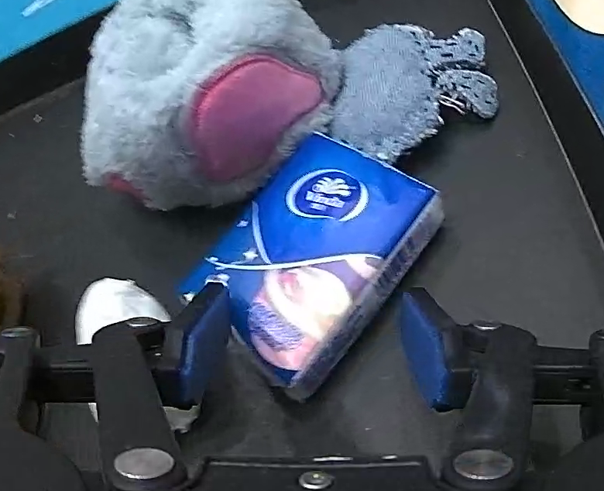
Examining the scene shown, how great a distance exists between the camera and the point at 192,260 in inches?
7.79

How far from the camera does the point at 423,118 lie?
17.7cm

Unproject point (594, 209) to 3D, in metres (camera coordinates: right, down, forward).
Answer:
(0.085, -0.008, 0.152)

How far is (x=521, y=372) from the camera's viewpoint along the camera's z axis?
0.080m

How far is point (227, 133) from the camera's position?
6.62 inches

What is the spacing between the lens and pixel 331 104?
190mm

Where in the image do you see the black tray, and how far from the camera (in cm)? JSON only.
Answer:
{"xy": [555, 221], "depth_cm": 15.9}

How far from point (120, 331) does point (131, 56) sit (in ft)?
0.348

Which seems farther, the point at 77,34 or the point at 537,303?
the point at 77,34

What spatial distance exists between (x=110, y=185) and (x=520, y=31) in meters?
0.154

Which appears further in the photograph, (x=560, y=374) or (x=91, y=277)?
(x=91, y=277)

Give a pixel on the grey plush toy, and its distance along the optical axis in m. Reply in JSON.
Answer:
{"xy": [214, 90], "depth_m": 0.159}

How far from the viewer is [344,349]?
0.156 metres

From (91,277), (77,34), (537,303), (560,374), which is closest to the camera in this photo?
(560,374)

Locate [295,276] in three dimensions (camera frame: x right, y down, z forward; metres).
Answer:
(-0.002, 0.008, 0.156)

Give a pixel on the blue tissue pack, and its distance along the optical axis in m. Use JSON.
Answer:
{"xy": [315, 260], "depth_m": 0.156}

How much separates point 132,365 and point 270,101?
109 mm

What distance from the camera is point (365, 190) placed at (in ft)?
0.530

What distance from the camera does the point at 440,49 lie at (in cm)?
18.6

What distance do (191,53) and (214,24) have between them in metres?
0.012
